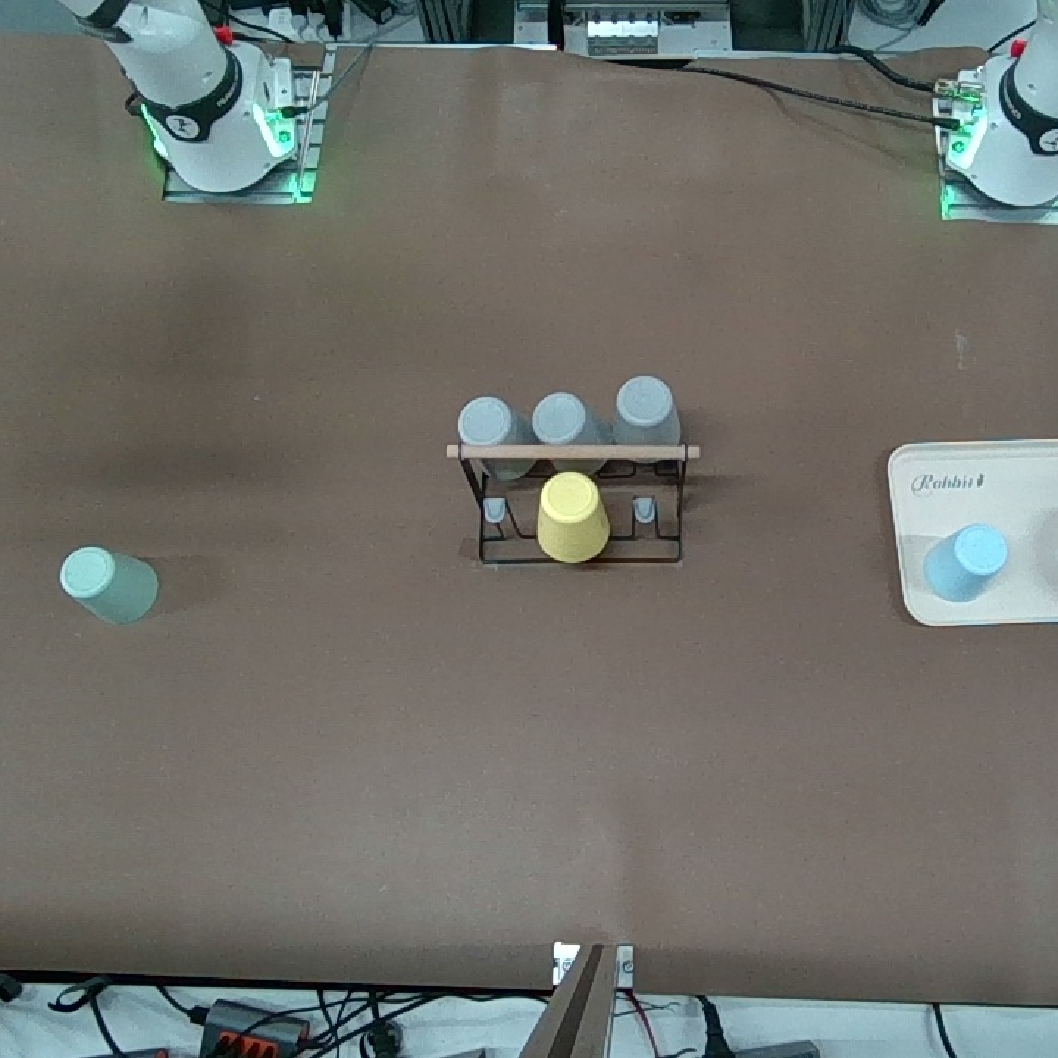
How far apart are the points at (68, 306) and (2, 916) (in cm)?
72.2
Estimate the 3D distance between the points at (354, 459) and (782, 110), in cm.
74.6
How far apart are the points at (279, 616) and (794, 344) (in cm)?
69.8
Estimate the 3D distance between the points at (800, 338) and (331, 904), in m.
0.84
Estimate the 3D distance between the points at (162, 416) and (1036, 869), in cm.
111.7
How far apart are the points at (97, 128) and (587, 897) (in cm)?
118.6
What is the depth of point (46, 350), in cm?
119.7
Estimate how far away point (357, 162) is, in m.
1.29
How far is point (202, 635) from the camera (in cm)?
107.8
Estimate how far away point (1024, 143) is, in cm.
117.2
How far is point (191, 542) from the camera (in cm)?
111.6
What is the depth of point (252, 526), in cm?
112.3
